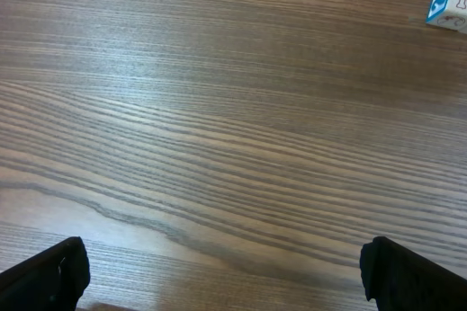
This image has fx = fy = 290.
Looking down from my wrist, is the cube at (457, 4) off to my left? (Y/N)

N

How far does the hand have to reach forward to get level with the cube at (457, 4)?

8.2 in

From what the wrist cam shows, up or down to be dead-on the cube at (457, 4)?

Up

